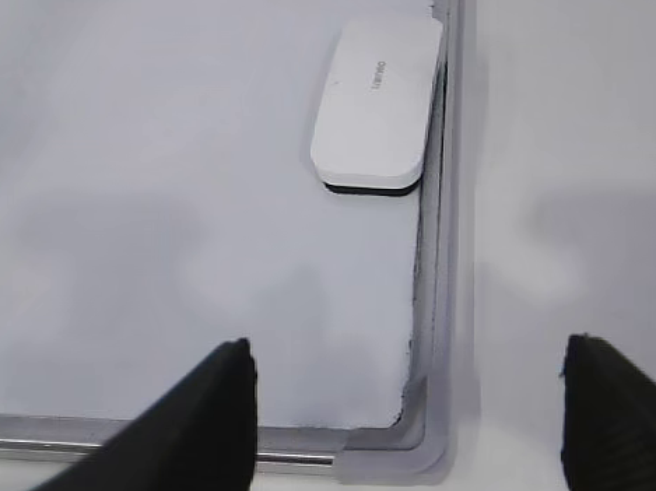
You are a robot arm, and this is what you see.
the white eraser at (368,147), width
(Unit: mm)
approx. 62 millimetres
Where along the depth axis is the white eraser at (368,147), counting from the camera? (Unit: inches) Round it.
approx. 15 inches
